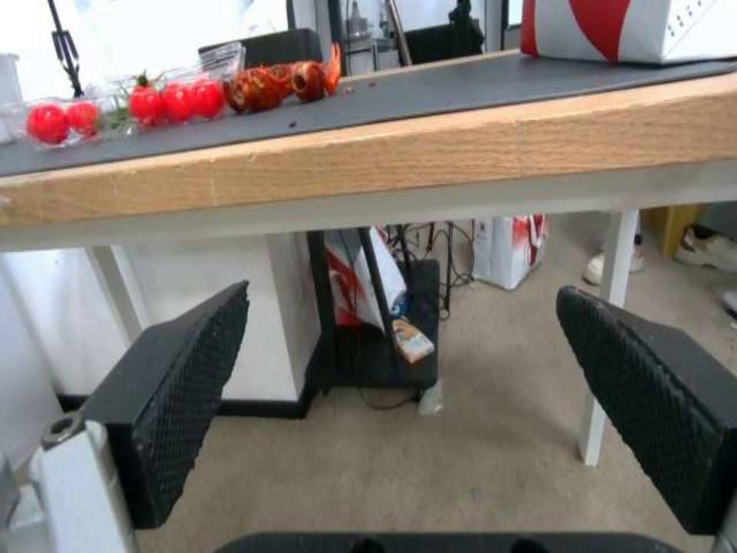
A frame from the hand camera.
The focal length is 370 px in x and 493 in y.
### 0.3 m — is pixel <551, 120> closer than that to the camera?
Yep.

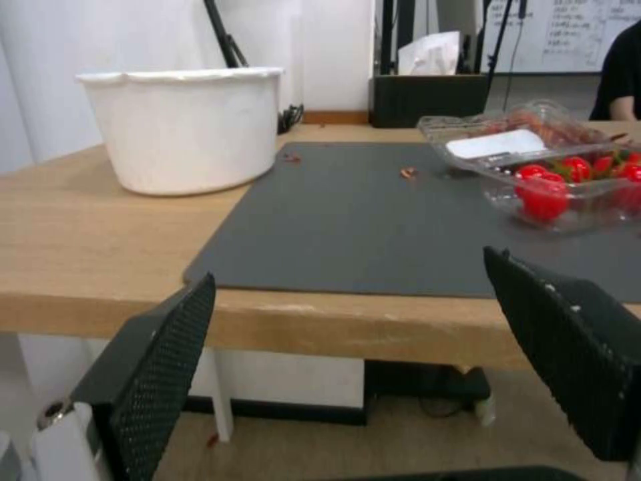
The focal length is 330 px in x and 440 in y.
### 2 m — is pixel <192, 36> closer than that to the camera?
Yep.

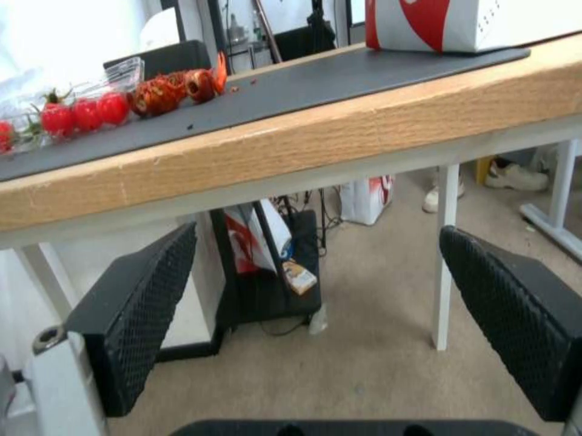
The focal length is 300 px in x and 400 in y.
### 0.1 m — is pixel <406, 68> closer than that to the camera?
Nope.

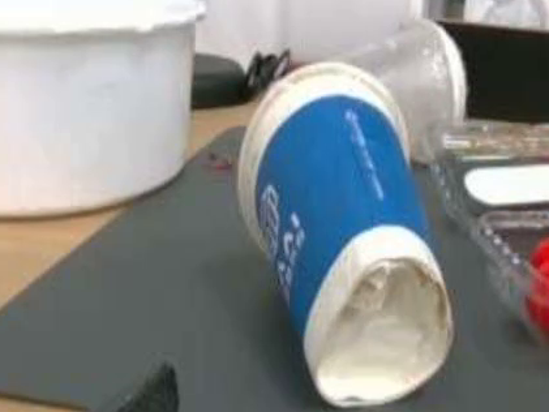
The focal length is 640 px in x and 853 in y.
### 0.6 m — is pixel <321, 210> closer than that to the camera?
Yep.

